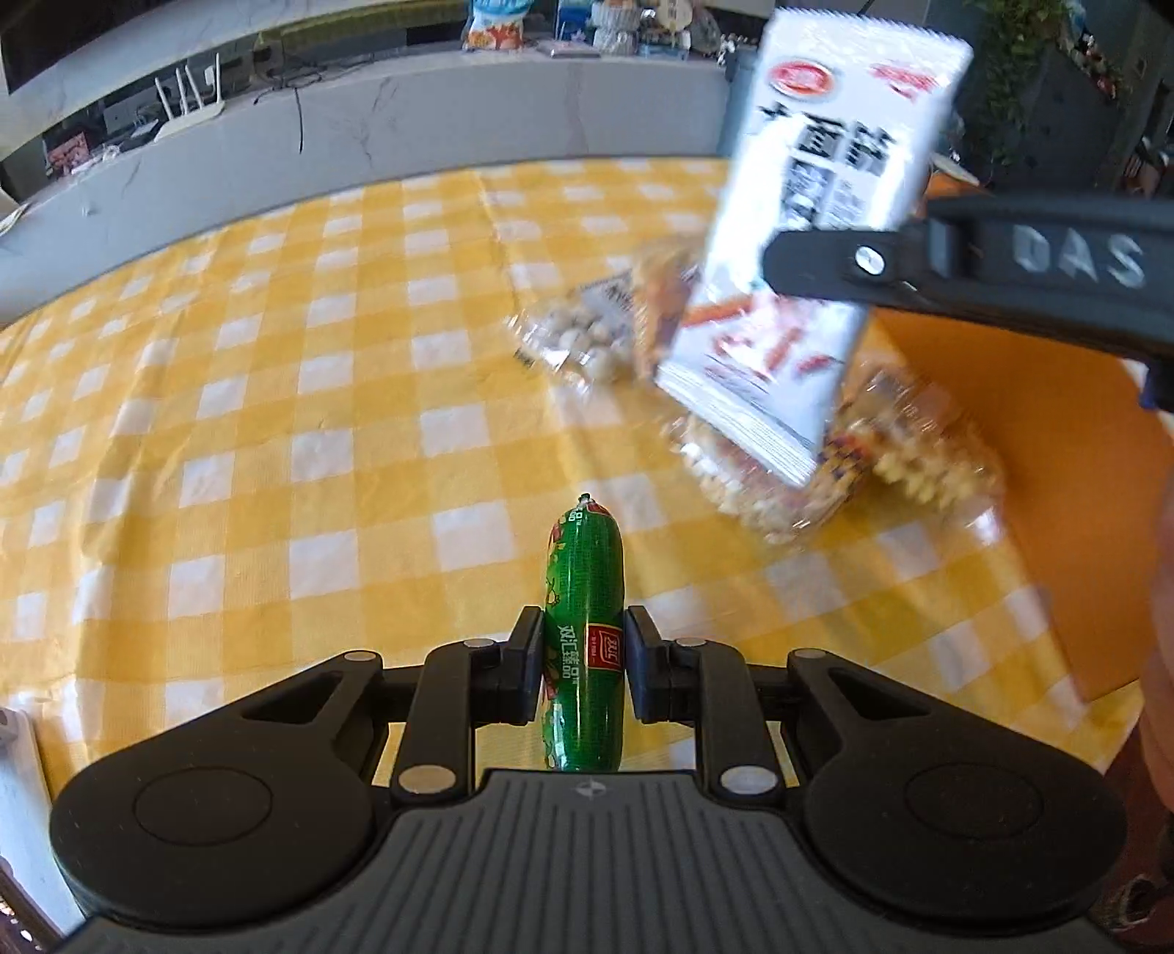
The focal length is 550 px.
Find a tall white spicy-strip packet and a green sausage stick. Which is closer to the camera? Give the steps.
Tall white spicy-strip packet: at (850, 100), depth ≈ 10.4 cm
Green sausage stick: at (585, 561), depth ≈ 13.5 cm
Compare the depths: 10.4 < 13.5
Closer to the camera: tall white spicy-strip packet
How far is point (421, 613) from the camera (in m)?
0.20
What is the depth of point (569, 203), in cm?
37.8
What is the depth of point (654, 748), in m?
0.17
